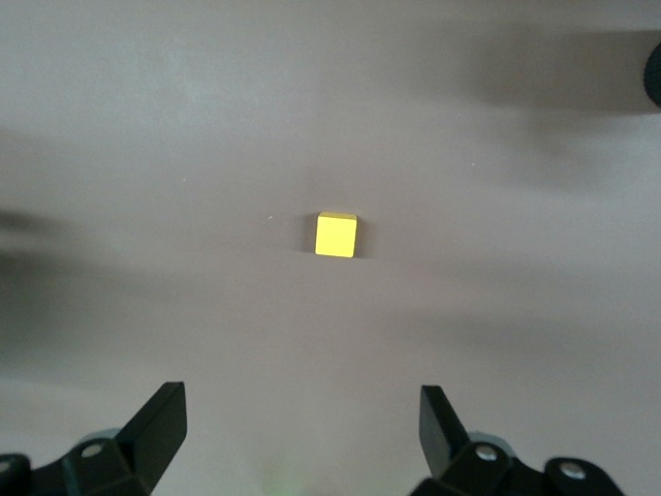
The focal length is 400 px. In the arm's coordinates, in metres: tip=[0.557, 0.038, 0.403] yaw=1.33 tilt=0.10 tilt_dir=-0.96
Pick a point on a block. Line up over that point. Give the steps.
Block: pixel (336, 236)
Where the gripper would land: (341, 241)
Gap right in the picture ≈ -0.007 m
Gap up in the picture ≈ 0.007 m
Picture right, in the arm's axes = (cos(yaw), sin(yaw)) = (cos(1.33), sin(1.33)) = (0.238, 0.971)
Picture up, in the arm's axes = (-sin(yaw), cos(yaw)) = (-0.971, 0.238)
Move = gap right × picture right + gap up × picture up = -0.007 × (0.238, 0.971) + 0.007 × (-0.971, 0.238) = (-0.008, -0.005) m
Target = tip + move = (0.557, 0.038) + (-0.008, -0.005) = (0.549, 0.033) m
Length of the move = √((-0.008)² + (-0.005)²) = 0.009 m
Lined up already (within 0.02 m)? 0.009 < 0.02, so yes
